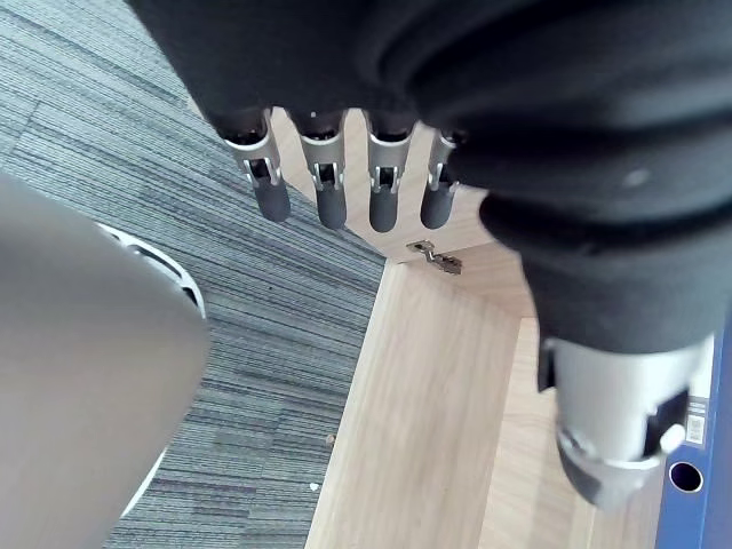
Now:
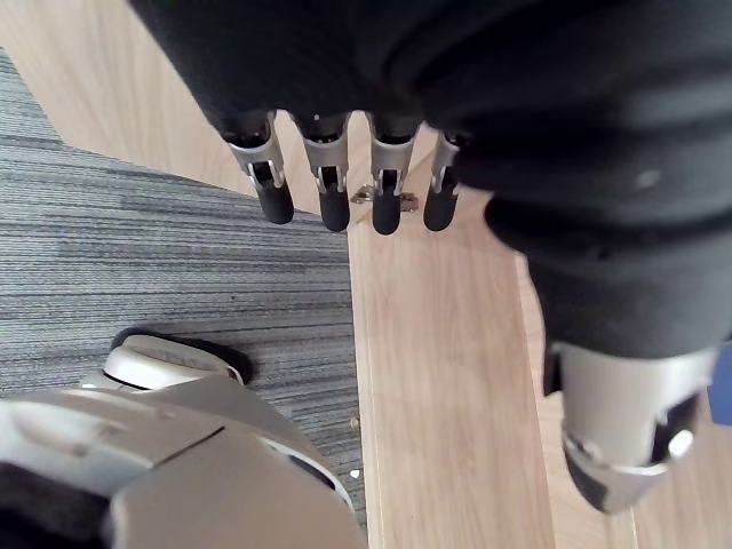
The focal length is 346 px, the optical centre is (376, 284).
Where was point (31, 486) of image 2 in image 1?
moved
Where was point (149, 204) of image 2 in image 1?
[231, 181]
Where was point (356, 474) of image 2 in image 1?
[314, 487]
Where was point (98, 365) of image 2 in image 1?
hidden
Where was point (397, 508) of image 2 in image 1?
[343, 532]
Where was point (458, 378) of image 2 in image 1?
[435, 431]
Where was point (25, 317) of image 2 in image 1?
hidden
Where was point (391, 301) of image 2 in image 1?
[403, 342]
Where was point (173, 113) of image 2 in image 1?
hidden
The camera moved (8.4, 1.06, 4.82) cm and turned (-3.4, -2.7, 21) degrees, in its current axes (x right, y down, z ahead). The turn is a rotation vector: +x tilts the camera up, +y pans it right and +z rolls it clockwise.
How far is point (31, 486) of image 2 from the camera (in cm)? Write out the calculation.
Match in image 1: it moved, so can't triangulate
Depth by eye ≈ 9.4 cm
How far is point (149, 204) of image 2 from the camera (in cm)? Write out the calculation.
Match in image 1: (231, 181)
Lens distortion: small
Corrected for the turn = (231, 181) rotated by (3.4, 2.7, -21) degrees = (217, 217)
Parallax in x = 217 − 149 = 68 px
Pixels from centre = 217 − 376 = -159 px
Depth = (focal length × move right − pixels from centre × move ahead) ÷ parallax = (346 × 8.4 − (-159) × 4.82) ÷ 68 = (2906.4 − (-766.38)) ÷ 68 = 3672.78 ÷ 68 = 54.0 cm
